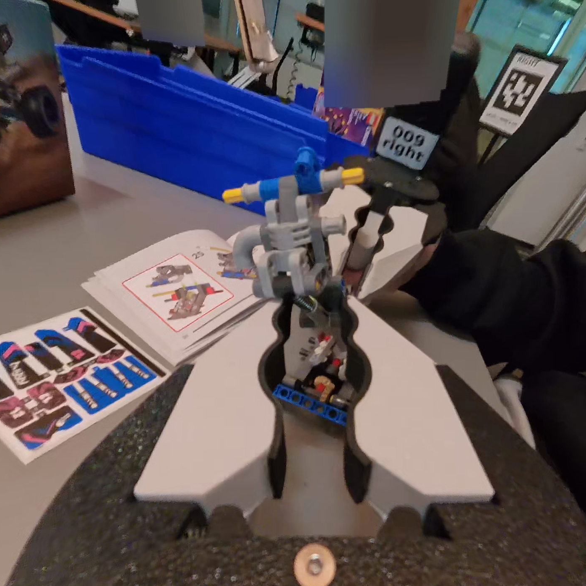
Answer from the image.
Tell me the distance between the camera and the blue bin near (185, 128). Use centimetres. Answer in JSON. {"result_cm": 42.0}
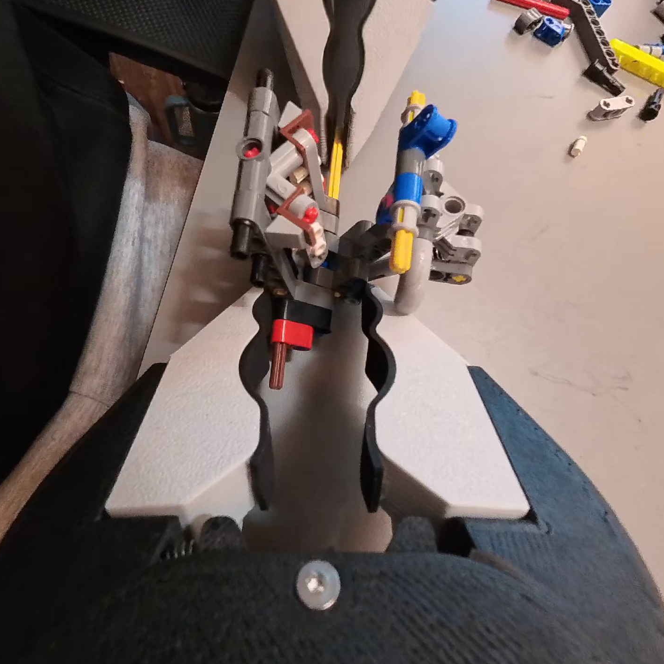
Tell me the distance between the camera and the red block near (292, 332). Use centimetres. Answer in JSON. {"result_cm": 12.6}
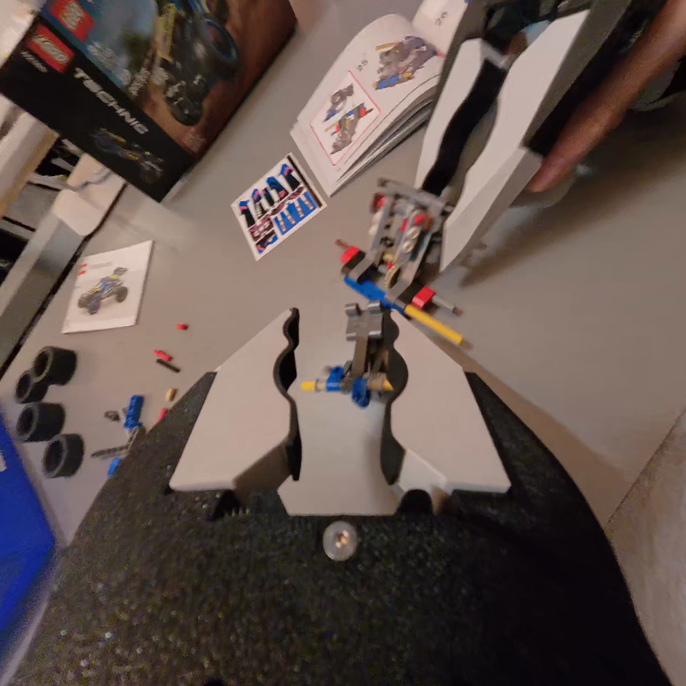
Tell me the distance between the camera and the sticker sheet near (278, 211). Use centimetres. Answer in JSON. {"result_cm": 26.8}
